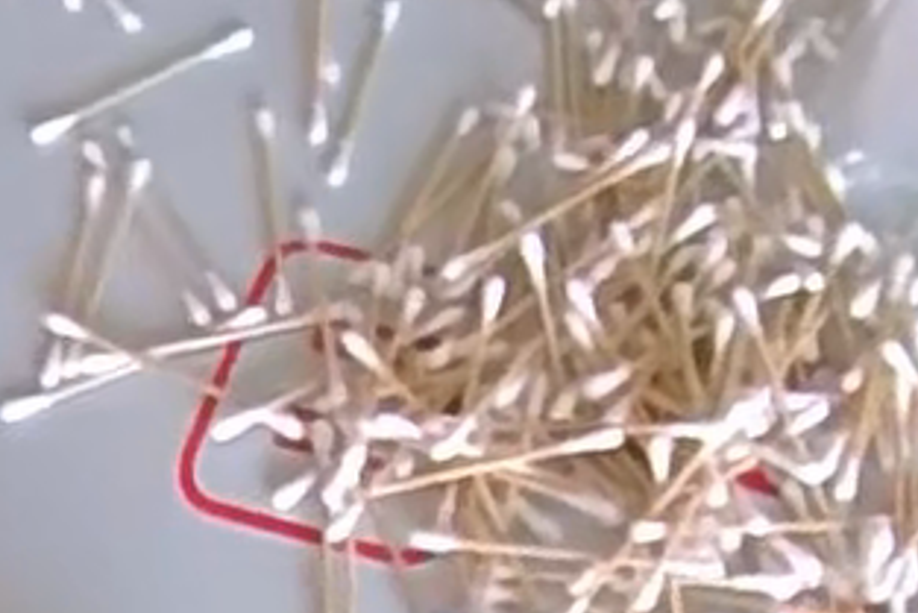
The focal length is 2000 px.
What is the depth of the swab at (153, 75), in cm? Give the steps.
Edge pixels: (29, 134), (250, 26)
Actual size ≈ 7.1 cm
Apparent size = √((250 - 29)² + (134 - 26)²) = 246 px
Distance from the camera = focal length · actual size / apparent size = 2000 · 7.1 / 246 = 57.7 cm
